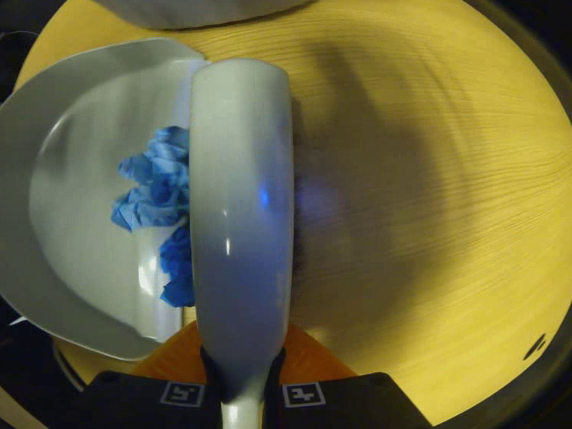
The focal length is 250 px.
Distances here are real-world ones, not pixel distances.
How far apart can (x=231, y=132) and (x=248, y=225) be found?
0.119 feet

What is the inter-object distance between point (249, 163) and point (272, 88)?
3.7cm

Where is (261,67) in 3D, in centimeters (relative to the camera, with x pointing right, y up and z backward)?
(-0.7, 6.6, -8.1)

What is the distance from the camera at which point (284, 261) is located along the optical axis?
0.088 m

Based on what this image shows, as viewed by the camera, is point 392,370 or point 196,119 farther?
point 392,370

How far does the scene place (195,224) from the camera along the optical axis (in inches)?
3.34

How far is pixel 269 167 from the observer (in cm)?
8.2

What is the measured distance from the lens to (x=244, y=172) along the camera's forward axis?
7.9cm

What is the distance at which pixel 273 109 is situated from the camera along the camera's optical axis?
84 mm

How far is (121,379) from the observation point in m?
0.052

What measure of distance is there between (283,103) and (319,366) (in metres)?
0.120

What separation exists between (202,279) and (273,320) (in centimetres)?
3.2

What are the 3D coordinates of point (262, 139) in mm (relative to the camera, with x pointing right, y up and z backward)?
(-7, 29, -81)

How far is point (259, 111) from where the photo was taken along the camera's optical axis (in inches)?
3.17

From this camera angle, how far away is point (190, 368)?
0.076 metres

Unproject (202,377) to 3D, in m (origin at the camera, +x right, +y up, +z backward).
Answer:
(-0.028, -0.070, -0.071)

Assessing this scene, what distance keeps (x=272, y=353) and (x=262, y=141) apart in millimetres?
93

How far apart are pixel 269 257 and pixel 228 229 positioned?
18 millimetres

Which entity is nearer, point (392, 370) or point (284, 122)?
point (284, 122)

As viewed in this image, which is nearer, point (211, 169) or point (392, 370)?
point (211, 169)

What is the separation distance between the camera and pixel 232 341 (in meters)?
0.082
